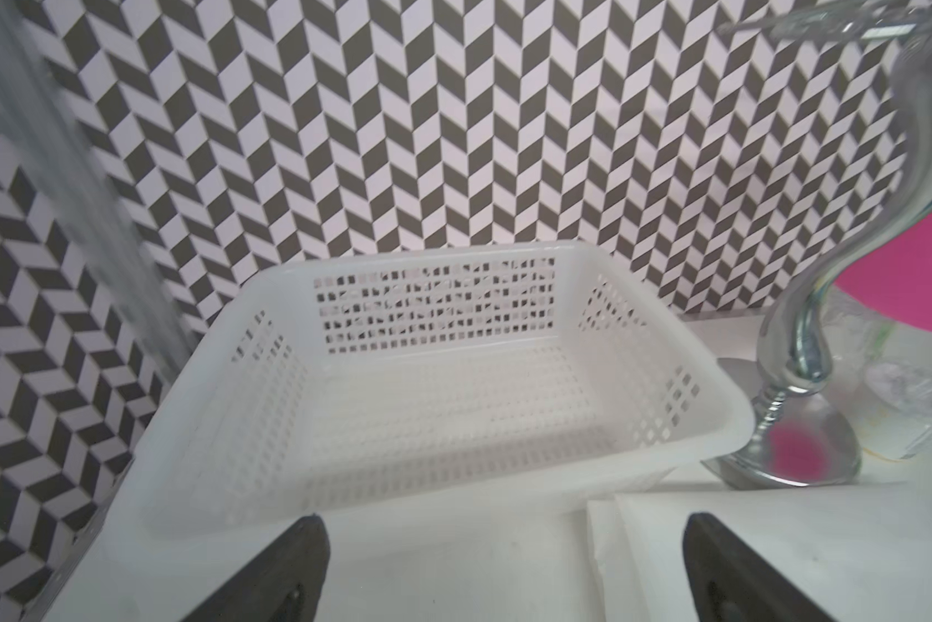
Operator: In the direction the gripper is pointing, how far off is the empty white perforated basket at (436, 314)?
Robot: roughly 293 mm
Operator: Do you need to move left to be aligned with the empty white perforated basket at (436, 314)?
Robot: yes
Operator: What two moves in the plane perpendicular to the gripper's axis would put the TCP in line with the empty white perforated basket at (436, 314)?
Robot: 39 mm left, 108 mm down
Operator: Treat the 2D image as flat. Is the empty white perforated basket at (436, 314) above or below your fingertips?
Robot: above
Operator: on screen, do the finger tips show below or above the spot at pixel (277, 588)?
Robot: above
